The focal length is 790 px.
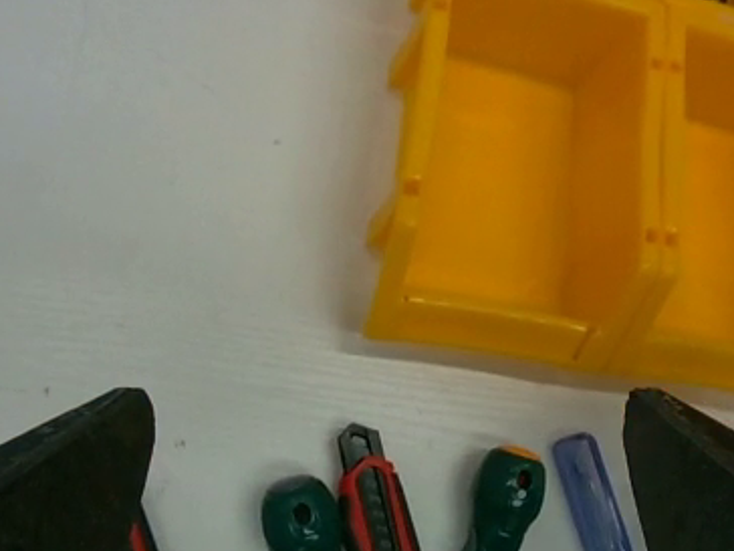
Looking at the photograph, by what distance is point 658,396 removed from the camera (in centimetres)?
13.0

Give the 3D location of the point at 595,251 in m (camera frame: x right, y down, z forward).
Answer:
(0.112, -0.012, 0.381)

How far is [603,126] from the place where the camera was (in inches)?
15.74

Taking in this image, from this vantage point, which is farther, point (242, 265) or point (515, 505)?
point (242, 265)

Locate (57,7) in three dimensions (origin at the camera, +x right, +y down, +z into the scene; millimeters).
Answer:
(-147, -127, 390)

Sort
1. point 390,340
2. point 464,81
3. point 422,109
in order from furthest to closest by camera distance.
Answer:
1. point 464,81
2. point 390,340
3. point 422,109

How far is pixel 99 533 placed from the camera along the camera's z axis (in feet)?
0.414

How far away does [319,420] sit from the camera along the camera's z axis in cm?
36.9

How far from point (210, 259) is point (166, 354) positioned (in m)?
0.049

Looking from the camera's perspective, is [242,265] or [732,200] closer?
[242,265]

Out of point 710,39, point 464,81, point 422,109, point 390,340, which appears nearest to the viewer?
point 422,109

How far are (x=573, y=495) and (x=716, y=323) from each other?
13.4 cm

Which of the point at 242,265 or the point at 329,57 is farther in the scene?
the point at 329,57

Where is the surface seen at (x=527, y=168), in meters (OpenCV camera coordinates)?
(0.087, -0.057, 0.425)

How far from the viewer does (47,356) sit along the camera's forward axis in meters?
0.350

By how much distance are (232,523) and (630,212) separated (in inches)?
8.99

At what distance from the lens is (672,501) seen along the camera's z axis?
11.7 cm

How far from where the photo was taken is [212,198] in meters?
0.384

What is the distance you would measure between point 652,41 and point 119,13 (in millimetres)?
257

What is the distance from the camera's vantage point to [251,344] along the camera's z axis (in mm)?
371

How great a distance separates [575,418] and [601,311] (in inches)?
2.64

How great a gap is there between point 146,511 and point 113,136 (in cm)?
17.3

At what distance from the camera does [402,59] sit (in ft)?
1.293
